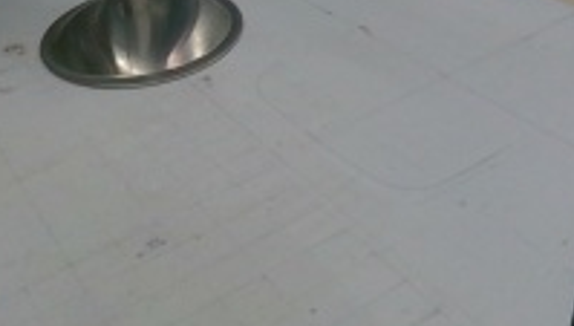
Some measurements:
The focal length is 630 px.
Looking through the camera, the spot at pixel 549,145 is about 0.346 m away.
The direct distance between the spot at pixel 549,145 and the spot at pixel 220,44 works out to 0.212 m.
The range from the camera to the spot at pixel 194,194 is 0.320 m.
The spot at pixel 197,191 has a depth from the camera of 0.322 m.
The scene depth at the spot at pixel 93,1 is 0.490 m.
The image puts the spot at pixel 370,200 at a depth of 0.315 m.
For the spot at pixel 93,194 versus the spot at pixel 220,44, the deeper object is the spot at pixel 220,44.
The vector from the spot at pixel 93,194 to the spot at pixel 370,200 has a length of 0.142 m.
